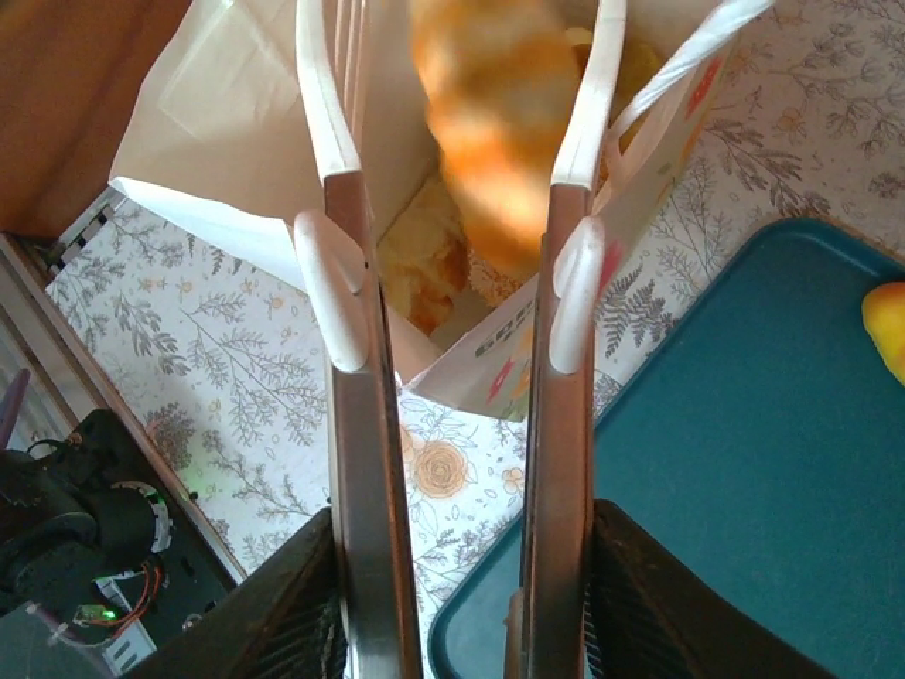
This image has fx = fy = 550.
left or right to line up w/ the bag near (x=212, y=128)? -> Confirmed: left.
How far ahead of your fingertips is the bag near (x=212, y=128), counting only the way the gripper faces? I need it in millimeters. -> The bag near (x=212, y=128): 114 millimeters.
